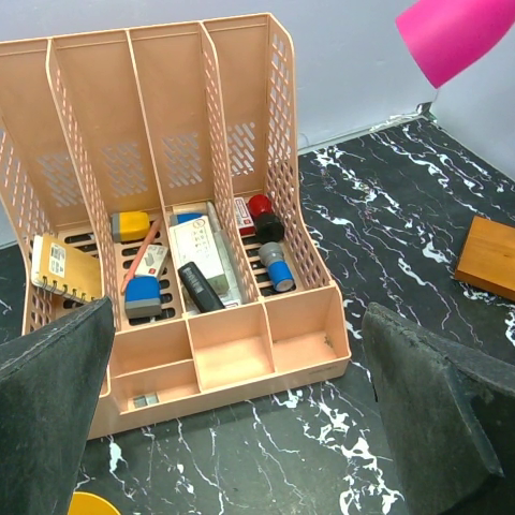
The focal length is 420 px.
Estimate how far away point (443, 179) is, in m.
0.698
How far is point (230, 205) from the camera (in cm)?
50.8
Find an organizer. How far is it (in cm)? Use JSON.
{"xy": [159, 118], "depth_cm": 52.9}
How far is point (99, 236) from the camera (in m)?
0.495
